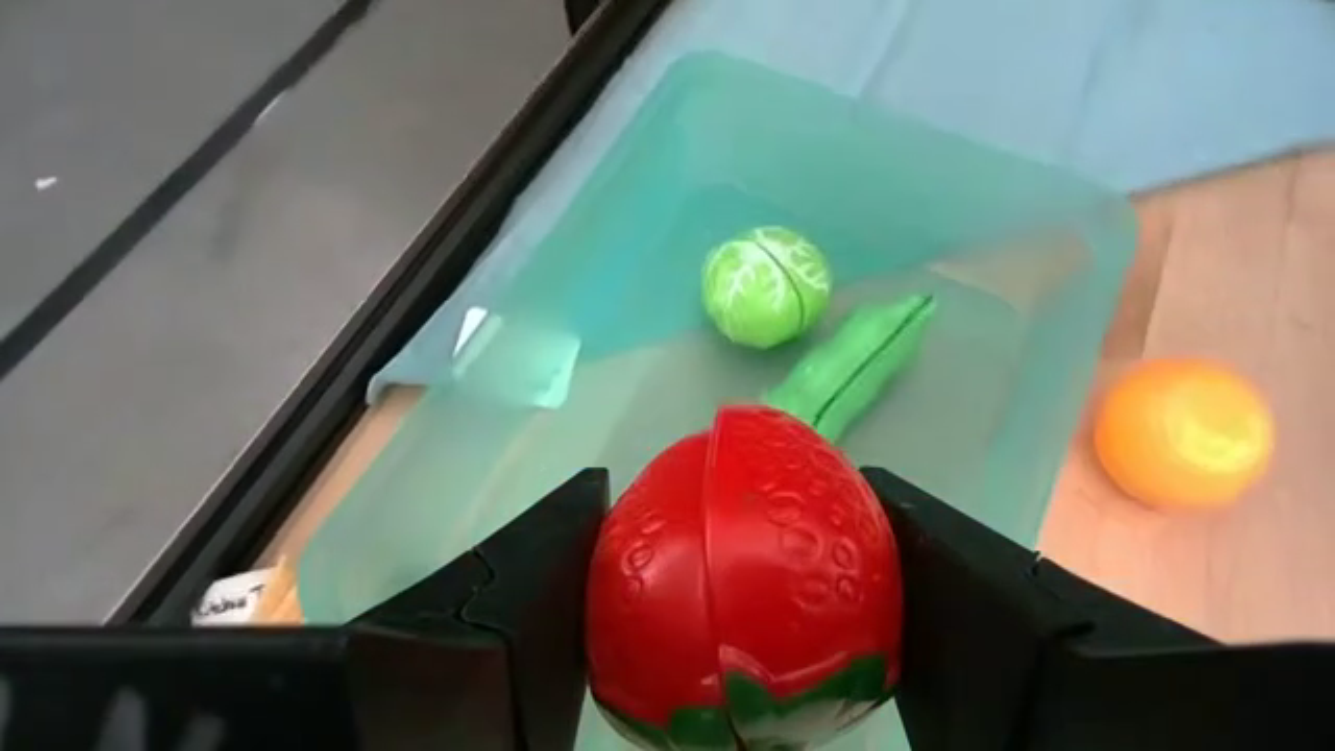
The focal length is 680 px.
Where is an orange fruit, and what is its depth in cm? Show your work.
Pixel: (1181, 434)
Endpoints: (1182, 357), (1182, 507)
Size in pixels = 507 - 357 = 150 px
Physical size: about 5.4 cm
Depth = focal length * physical size / size in pixels = 680 * 5.4 / 150 = 24.5 cm
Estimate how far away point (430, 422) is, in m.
0.254
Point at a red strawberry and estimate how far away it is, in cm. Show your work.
Pixel: (743, 585)
Endpoints: (589, 577), (902, 577)
Size in pixels = 902 - 589 = 313 px
Physical size: about 3.8 cm
Depth = focal length * physical size / size in pixels = 680 * 3.8 / 313 = 8.3 cm
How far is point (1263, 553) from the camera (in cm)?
25.2
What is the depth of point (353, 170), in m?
1.451
